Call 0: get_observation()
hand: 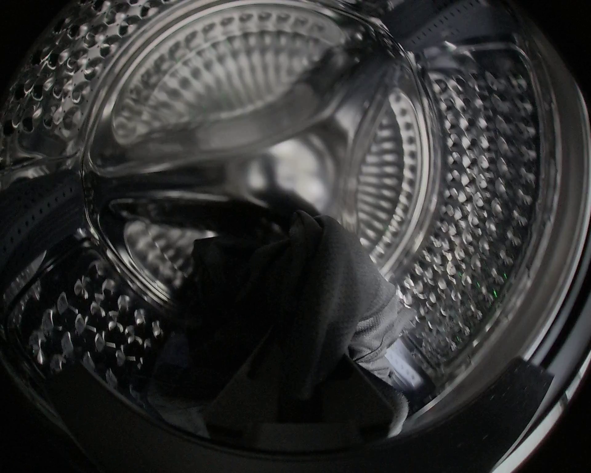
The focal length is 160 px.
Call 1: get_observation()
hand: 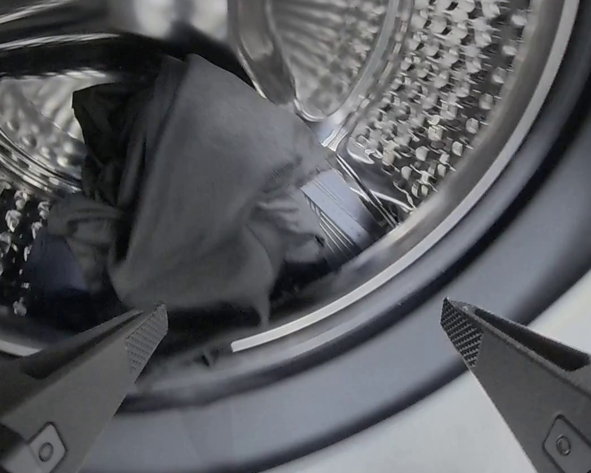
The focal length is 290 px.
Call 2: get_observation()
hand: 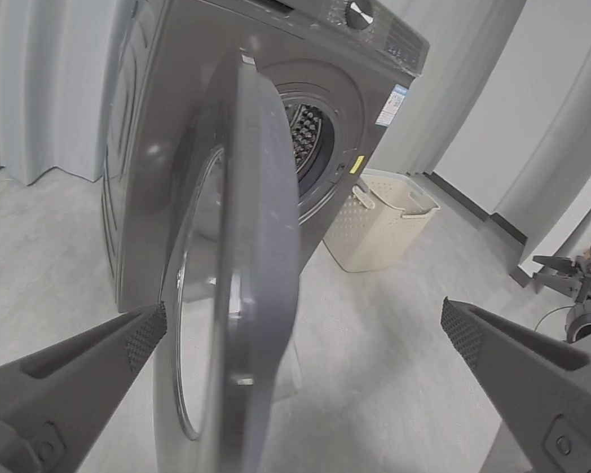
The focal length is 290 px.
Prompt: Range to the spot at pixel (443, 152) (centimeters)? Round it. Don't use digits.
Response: Two hundred forty-nine centimetres

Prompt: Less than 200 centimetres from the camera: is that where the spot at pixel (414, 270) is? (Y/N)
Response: Y

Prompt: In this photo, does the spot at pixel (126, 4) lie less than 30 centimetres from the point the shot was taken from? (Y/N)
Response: N

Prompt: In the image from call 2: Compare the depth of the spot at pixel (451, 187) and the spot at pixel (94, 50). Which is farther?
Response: The spot at pixel (451, 187)

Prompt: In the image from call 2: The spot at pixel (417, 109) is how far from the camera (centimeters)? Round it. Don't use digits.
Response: One hundred seventy-five centimetres

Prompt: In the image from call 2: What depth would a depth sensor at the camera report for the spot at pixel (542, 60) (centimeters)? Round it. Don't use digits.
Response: One hundred seventy centimetres

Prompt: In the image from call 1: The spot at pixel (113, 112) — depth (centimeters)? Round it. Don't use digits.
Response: Fifteen centimetres

